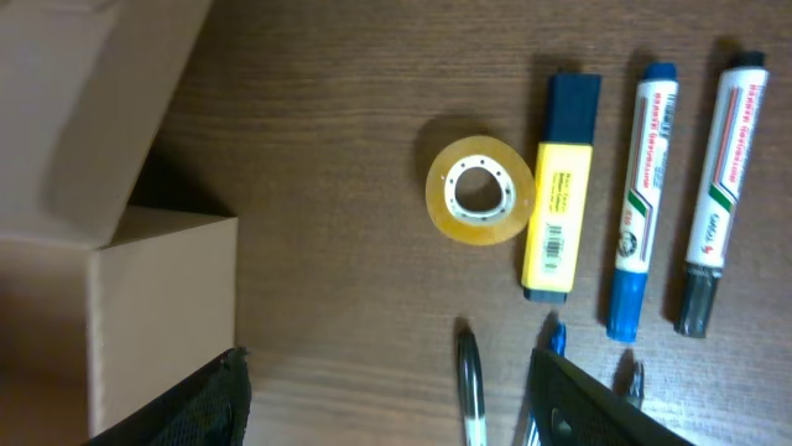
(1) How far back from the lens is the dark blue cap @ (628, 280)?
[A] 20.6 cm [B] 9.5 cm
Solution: A
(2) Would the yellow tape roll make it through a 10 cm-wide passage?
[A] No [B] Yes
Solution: B
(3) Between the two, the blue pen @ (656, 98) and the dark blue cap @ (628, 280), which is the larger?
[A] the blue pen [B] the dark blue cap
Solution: A
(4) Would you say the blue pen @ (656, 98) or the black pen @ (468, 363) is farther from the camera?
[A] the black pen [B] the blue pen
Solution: A
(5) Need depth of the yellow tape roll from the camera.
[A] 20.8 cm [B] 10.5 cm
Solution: A
